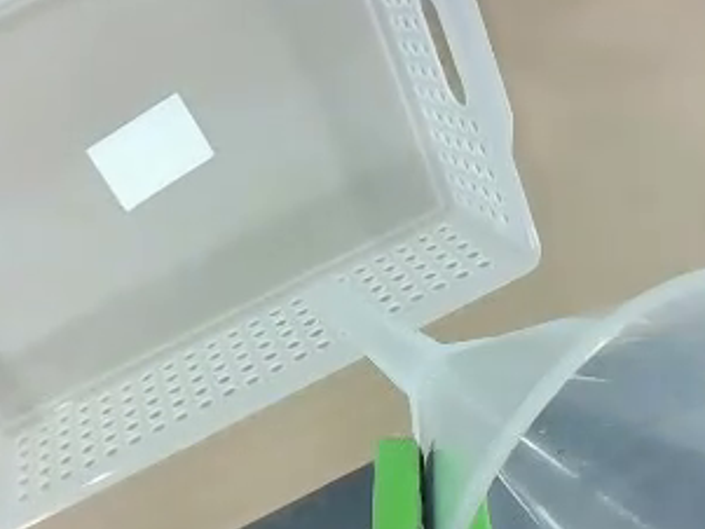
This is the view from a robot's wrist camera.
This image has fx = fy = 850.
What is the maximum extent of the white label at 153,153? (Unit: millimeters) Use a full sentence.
The overall length of the white label at 153,153 works out to 51 mm.

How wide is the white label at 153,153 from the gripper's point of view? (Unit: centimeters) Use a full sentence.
The white label at 153,153 is approximately 3.5 cm in width.

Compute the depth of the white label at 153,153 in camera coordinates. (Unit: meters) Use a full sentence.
Seen from the camera, the white label at 153,153 lies at a depth of 0.392 m.

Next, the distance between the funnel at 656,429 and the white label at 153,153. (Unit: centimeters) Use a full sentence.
The distance separating the funnel at 656,429 and the white label at 153,153 is roughly 29.0 cm.

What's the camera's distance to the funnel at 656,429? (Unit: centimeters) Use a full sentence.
The distance from the camera to the funnel at 656,429 is 17.9 cm.

